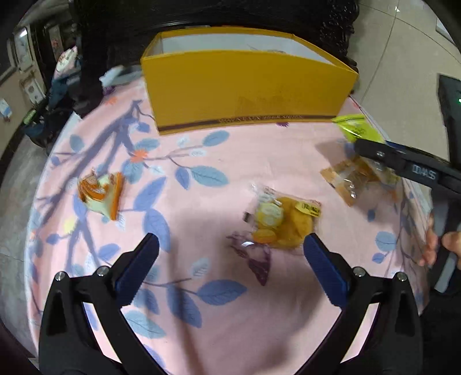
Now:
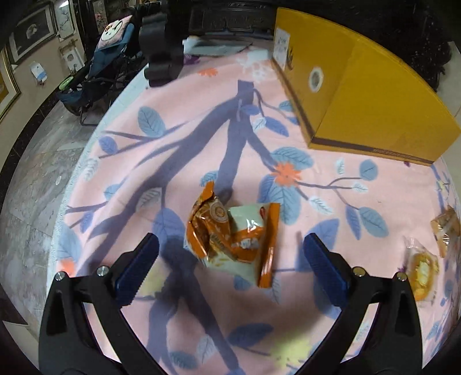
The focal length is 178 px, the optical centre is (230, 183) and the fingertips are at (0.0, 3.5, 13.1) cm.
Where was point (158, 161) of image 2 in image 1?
[75, 163]
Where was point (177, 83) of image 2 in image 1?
[92, 114]
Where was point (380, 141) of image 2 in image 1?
[218, 112]
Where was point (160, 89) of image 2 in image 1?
[82, 121]
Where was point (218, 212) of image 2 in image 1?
[92, 180]
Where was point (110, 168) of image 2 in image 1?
[56, 174]
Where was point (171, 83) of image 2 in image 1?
[90, 115]
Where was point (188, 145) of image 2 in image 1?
[89, 153]
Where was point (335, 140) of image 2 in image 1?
[172, 124]
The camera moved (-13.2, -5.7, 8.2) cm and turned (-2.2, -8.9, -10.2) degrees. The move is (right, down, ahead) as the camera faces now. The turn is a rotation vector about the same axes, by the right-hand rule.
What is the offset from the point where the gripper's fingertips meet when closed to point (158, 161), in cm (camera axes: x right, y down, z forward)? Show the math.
Same point in image 1: (75, 163)
Lens distortion: too large to triangulate
Depth ~ 14.1 cm
Right of the camera ~ -6.1 cm
Down from the camera ~ -1.9 cm
Offset = (right, down, depth) - fingertips = (-6.1, -1.9, 14.1) - (0.0, 3.5, 13.1) = (-6.1, -5.4, 1.0) cm
Between the fingers? no
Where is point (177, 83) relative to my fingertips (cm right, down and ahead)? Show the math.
Same point in image 1: (92, 114)
Lens distortion: too large to triangulate
Depth ~ 19.3 cm
Right of the camera ~ -6.8 cm
Down from the camera ~ -12.7 cm
Offset = (right, down, depth) - fingertips = (-6.8, -12.7, 19.3) - (0.0, 3.5, 13.1) = (-6.8, -16.2, 6.2) cm
Between the fingers? no
